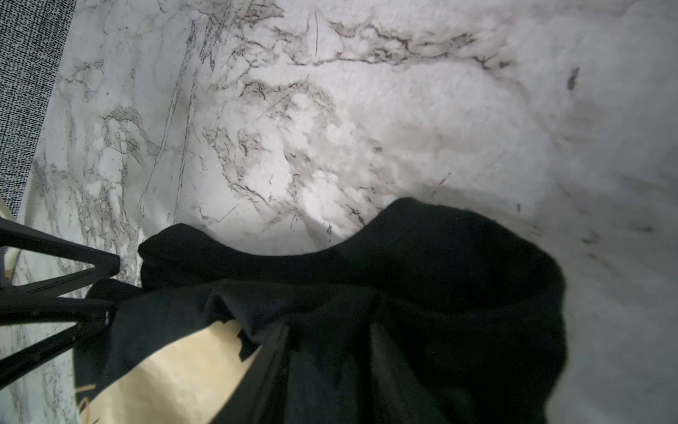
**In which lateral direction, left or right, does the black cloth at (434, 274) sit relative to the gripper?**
right

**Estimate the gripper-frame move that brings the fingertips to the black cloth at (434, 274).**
Right: 4.2 centimetres; up: 2.1 centimetres; forward: 1.3 centimetres.

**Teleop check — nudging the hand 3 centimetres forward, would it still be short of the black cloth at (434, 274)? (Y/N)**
N.

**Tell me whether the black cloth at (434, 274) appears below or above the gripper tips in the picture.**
Above.

